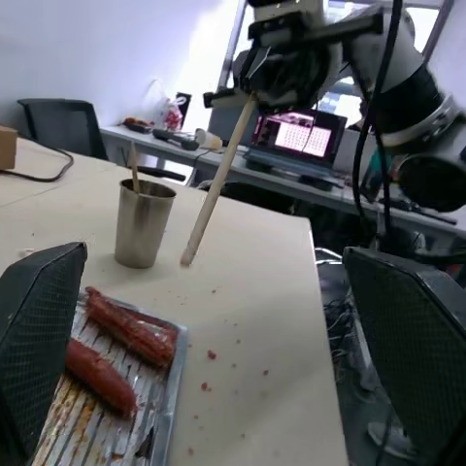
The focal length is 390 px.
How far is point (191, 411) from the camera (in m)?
0.251
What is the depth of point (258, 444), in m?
0.239
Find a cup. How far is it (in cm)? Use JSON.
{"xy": [143, 223], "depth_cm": 40.9}
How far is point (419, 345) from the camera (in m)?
0.070
